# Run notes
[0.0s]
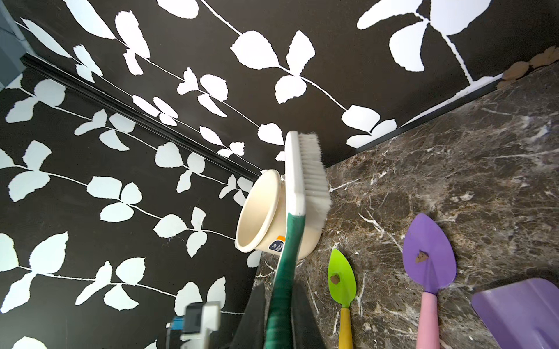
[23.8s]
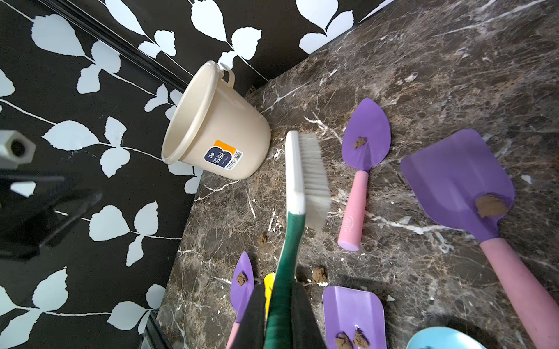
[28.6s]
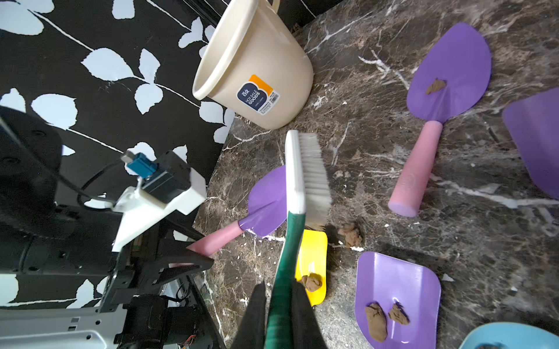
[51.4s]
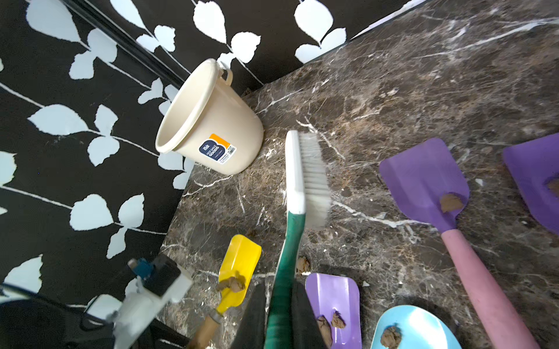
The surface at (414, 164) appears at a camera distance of 24.3 centimetres.
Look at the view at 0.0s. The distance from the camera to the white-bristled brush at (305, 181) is 12.8 centimetres.
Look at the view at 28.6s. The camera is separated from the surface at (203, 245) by 24.2 centimetres.
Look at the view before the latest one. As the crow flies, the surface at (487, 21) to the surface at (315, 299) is 35.9 centimetres.
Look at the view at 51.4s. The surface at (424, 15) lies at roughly 33.8 centimetres from the camera.
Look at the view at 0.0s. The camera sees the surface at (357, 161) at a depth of 53.0 centimetres.
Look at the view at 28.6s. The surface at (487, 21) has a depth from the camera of 21.6 centimetres.
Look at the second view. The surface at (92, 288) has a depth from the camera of 54.6 centimetres.
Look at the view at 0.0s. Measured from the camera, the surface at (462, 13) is 28.9 centimetres away.
